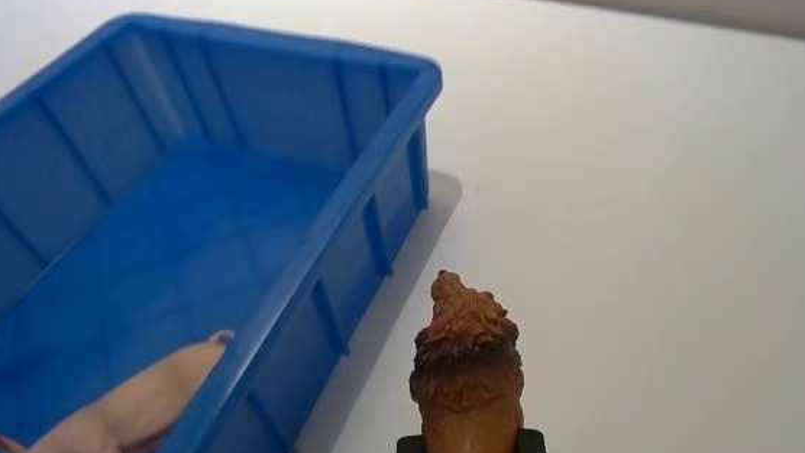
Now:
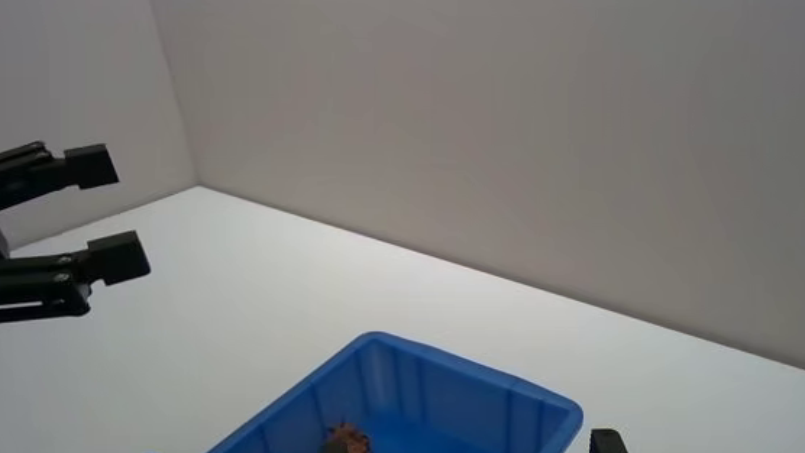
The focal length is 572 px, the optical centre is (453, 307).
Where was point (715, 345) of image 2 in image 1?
[606, 11]
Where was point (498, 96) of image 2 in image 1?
out of view
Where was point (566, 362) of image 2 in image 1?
[424, 53]
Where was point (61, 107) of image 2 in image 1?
out of view
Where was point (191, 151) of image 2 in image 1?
out of view
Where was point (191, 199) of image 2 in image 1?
out of view
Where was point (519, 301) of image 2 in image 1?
out of view
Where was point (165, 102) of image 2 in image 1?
out of view
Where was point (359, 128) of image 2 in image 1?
out of view
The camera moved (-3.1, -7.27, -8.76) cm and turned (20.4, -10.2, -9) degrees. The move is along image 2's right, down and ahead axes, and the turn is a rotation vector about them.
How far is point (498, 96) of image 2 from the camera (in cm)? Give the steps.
In image 1: out of view, so can't triangulate
Estimated depth ≈ 55.0 cm
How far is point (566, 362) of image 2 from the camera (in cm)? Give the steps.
In image 1: (424, 53)
Lens distortion: small
Without the rotation = (424, 53) rotated by (-20.4, 10.2, 9) degrees = (547, 276)
Shift in y = 276 − 362 = -86 px
Pixels from centre = 276 − 307 = -31 px
Depth = (focal length × move down − pixels from centre × move ahead) ÷ shift = (572 × (-7.27) − (-31) × (-8.76)) ÷ (-86) = (-4158.44 − 271.56) ÷ (-86) = -4430 ÷ (-86) = 51.5 cm
